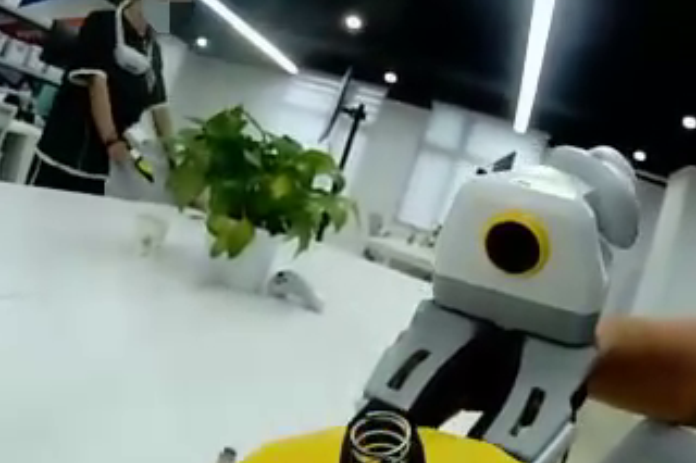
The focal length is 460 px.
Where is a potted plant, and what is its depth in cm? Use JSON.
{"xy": [266, 190], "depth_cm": 80.0}
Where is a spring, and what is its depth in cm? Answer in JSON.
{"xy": [379, 438], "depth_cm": 10.7}
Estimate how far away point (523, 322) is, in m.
0.186
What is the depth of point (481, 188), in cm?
18.2
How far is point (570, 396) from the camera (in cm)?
15.9
